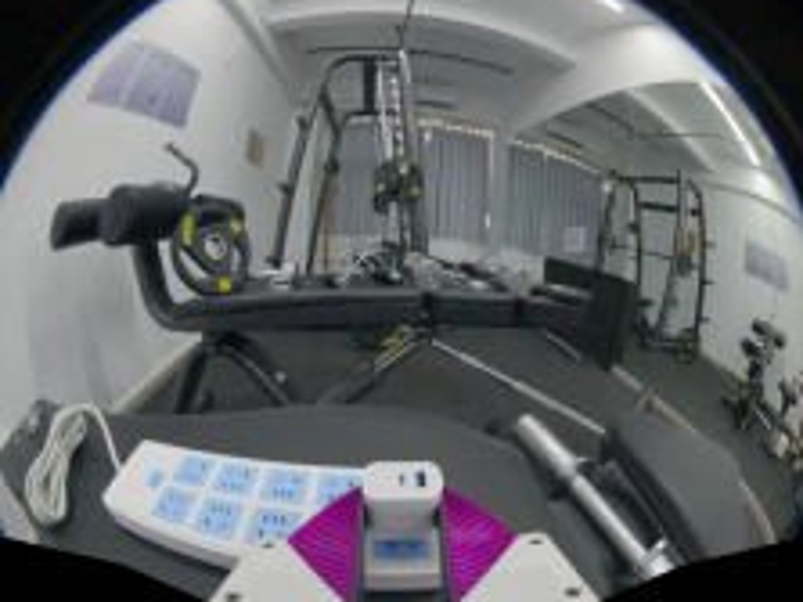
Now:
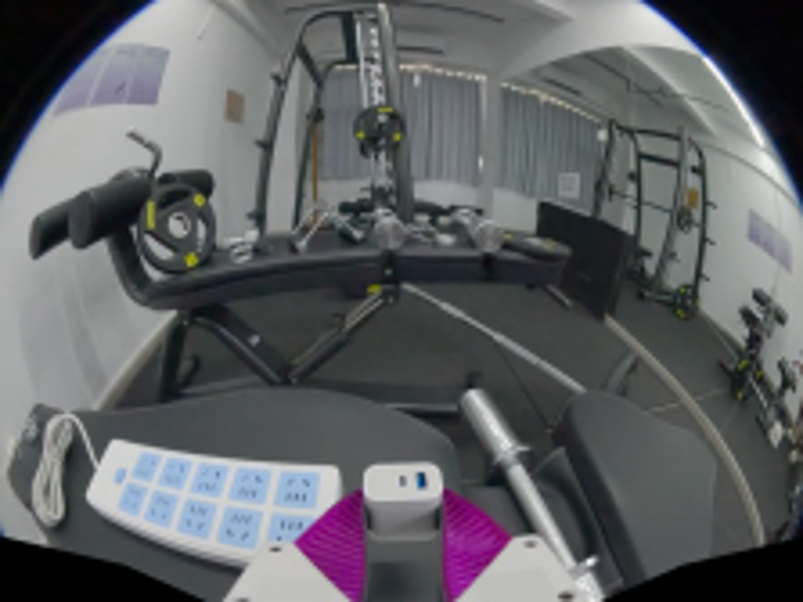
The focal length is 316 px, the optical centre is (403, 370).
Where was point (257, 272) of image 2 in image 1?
[299, 301]
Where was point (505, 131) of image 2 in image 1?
[511, 188]
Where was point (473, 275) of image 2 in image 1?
[503, 320]
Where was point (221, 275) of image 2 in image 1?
[261, 300]
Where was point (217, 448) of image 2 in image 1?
[281, 457]
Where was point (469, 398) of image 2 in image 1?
[523, 423]
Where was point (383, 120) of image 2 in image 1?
[403, 173]
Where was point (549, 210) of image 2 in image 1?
[555, 265]
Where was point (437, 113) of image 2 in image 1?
[447, 170]
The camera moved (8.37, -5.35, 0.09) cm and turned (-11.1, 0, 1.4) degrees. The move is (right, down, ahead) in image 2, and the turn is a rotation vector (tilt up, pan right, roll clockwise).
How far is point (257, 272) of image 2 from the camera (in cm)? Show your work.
Match in image 1: (299, 301)
Lens distortion: too large to triangulate
Estimated depth: about 62.5 cm
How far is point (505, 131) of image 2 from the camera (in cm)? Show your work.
Match in image 1: (511, 188)
Lens distortion: too large to triangulate
Estimated depth: about 346.6 cm
